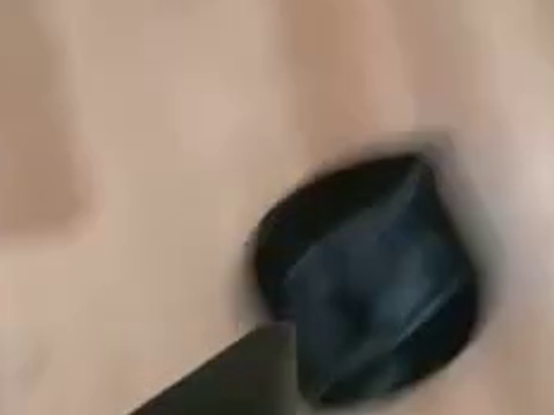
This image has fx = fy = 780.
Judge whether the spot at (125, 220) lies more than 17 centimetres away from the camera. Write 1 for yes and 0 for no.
1
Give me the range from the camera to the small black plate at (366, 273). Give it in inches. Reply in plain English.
The small black plate at (366, 273) is at a depth of 11.1 inches.
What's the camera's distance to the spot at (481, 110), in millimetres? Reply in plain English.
Along the camera's viewing axis, the spot at (481, 110) is 313 millimetres out.
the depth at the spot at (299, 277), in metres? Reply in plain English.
The spot at (299, 277) appears at a camera distance of 0.288 metres.
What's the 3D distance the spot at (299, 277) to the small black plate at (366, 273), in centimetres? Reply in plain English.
The Euclidean distance from the spot at (299, 277) to the small black plate at (366, 273) measures 2.5 centimetres.
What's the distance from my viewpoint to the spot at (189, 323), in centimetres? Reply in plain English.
Measured from the camera, the spot at (189, 323) is 30.9 centimetres away.
